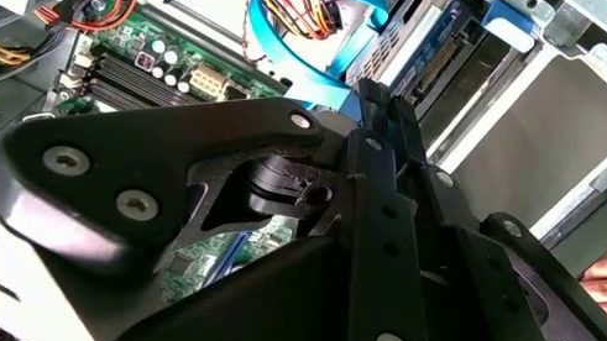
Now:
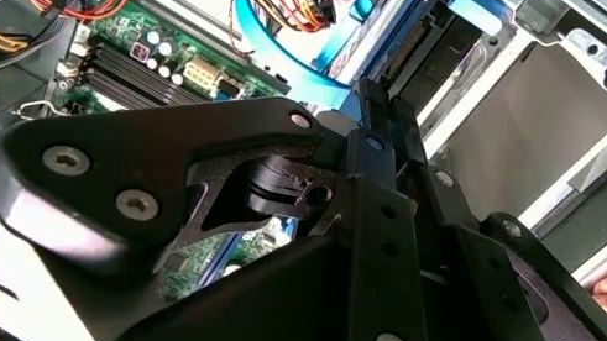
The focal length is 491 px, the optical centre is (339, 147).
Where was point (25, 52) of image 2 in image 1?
[25, 64]
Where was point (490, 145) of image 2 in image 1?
[495, 143]
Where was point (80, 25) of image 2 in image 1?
[82, 35]
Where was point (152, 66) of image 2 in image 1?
[158, 74]
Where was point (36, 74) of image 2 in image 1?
[35, 85]
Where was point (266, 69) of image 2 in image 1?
[271, 74]
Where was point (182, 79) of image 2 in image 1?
[188, 87]
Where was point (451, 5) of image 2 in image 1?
[487, 25]
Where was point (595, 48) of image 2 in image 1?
out of view
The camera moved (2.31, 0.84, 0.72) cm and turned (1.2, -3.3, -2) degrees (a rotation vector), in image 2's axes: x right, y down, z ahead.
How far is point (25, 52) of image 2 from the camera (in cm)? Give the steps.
Match in image 1: (25, 64)
Lens distortion: small
Without the rotation = (25, 64) rotated by (-1.2, 3.3, 2) degrees = (67, 67)
Parallax in x = 67 − 25 = 42 px
Pixels from centre = 67 − 339 = -272 px
Depth = (focal length × move right − pixels from centre × move ahead) ÷ parallax = (491 × 2.31 − (-272) × 0.72) ÷ 42 = (1134.21 − (-195.84)) ÷ 42 = 1330.05 ÷ 42 = 31.7 cm
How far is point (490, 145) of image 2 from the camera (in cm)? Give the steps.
Match in image 1: (495, 143)
Lens distortion: small
Without the rotation = (495, 143) rotated by (-1.2, 3.3, 2) degrees = (527, 159)
Parallax in x = 527 − 490 = 37 px
Pixels from centre = 527 − 339 = 188 px
Depth = (focal length × move right − pixels from centre × move ahead) ÷ parallax = (491 × 2.31 − 188 × 0.72) ÷ 37 = (1134.21 − 135.36) ÷ 37 = 998.85 ÷ 37 = 27.0 cm
